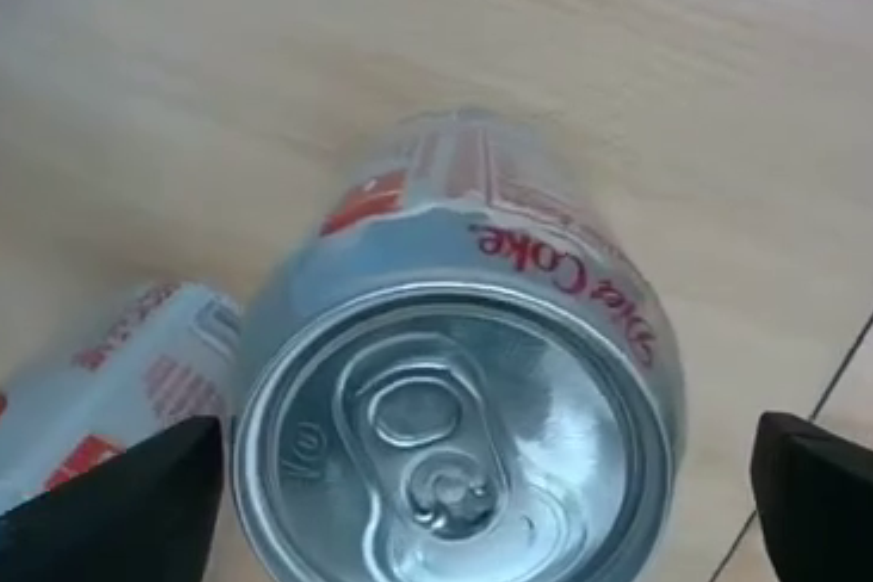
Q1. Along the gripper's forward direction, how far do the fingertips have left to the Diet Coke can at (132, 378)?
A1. ~2.1 inches.

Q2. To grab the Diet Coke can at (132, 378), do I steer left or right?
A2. Left.

